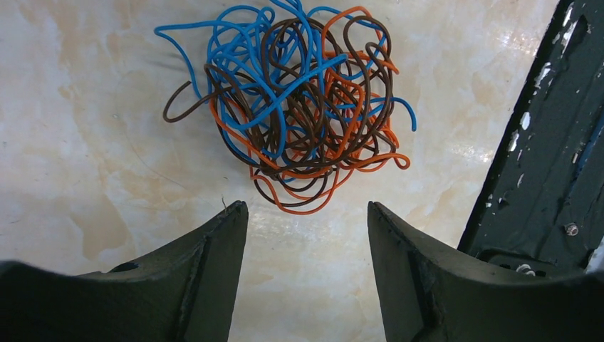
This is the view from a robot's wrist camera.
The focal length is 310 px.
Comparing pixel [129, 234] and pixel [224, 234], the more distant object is pixel [129, 234].
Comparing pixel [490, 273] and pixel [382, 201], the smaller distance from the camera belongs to pixel [490, 273].
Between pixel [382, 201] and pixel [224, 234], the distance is 132 mm.
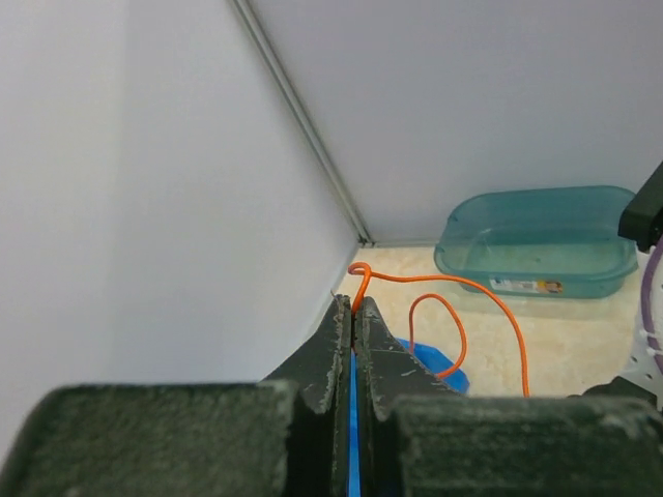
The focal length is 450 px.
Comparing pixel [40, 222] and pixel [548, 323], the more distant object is pixel [548, 323].
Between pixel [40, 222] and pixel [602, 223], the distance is 948 mm.
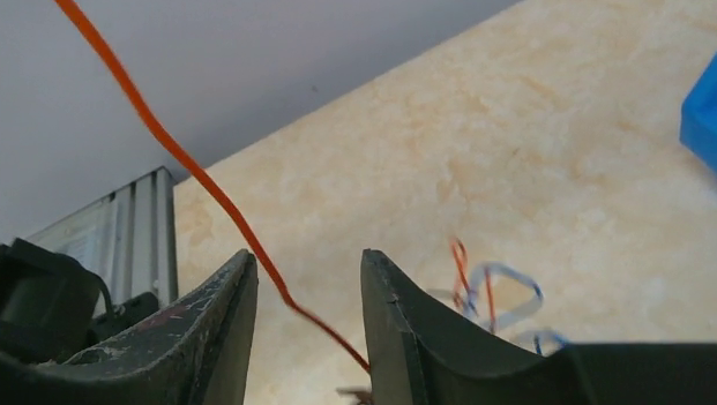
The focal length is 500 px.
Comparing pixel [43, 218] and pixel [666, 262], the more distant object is pixel [43, 218].
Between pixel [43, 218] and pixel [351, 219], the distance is 424 mm.
